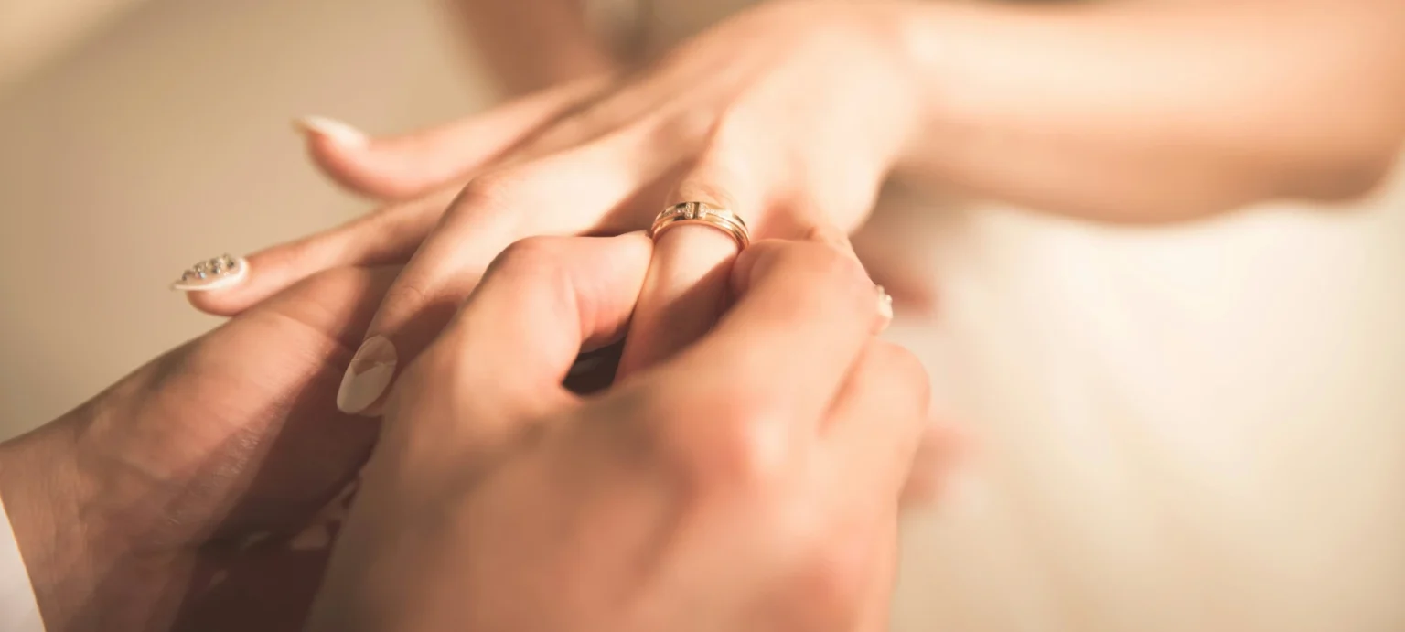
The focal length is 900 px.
how long the gold ring at 702,219 is? Tell me briefly.
Answer:
Looks like 1.9 centimetres.
Depth estimate for the gold ring at 702,219, please. Tell me briefly.
Answer:
Close to 17.6 centimetres.
